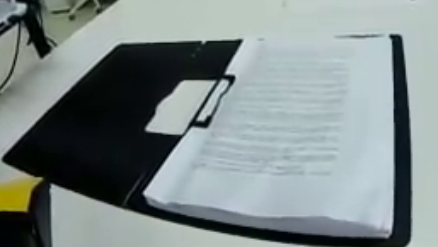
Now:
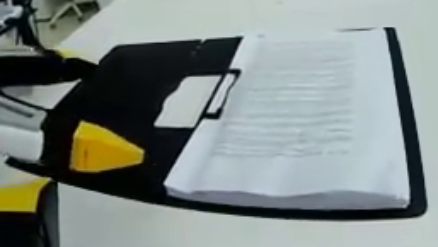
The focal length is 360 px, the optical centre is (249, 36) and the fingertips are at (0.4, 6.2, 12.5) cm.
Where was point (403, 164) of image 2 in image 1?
[389, 188]
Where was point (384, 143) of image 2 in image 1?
[372, 165]
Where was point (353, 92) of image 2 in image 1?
[347, 106]
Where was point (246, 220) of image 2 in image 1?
[226, 238]
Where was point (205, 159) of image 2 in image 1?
[187, 170]
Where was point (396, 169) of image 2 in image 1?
[380, 195]
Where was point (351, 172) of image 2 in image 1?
[332, 196]
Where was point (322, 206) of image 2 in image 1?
[300, 230]
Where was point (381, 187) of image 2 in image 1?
[362, 215]
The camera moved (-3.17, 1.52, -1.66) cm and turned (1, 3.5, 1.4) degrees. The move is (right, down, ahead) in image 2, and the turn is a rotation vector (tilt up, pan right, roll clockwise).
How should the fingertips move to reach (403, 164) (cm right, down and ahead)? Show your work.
In image 1: (389, 188)
Lens distortion: significant, but it mostly cancels in the depth
With the camera's turn undone = (389, 188) rotated by (-1, -3.5, -1.4) degrees = (369, 189)
Disparity in x = 369 − 403 = -34 px
Pixels from centre = 369 − 249 = 120 px
Depth = (focal length × move right − pixels from centre × move ahead) / disparity = (360 × (-3.17) − 120 × (-1.66)) / (-34) = (-1141.2 − (-199.2)) / (-34) = -942 / (-34) = 27.7 cm
Right of the camera ≈ 13.2 cm
Down from the camera ≈ 11.0 cm
Offset = (right, down, depth) − fingertips = (13.2, 11.0, 27.7) − (0.4, 6.2, 12.5) = (12.8, 4.8, 15.2) cm
Would the fingertips close on that exact spot? no
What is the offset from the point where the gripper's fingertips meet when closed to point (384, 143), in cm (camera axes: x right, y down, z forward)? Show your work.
In image 1: (372, 165)
Lens distortion: significant, but it mostly cancels in the depth
With the camera's turn undone = (372, 165) rotated by (-1, -3.5, -1.4) degrees = (352, 167)
Disparity in x = 352 − 384 = -32 px
Pixels from centre = 352 − 249 = 103 px
Depth = (focal length × move right − pixels from centre × move ahead) / disparity = (360 × (-3.17) − 103 × (-1.66)) / (-32) = (-1141.2 − (-170.98)) / (-32) = -970.22 / (-32) = 30.3 cm
Right of the camera ≈ 12.3 cm
Down from the camera ≈ 9.8 cm
Offset = (right, down, depth) − fingertips = (12.3, 9.8, 30.3) − (0.4, 6.2, 12.5) = (11.9, 3.6, 17.8) cm
Would the fingertips close on that exact spot? no
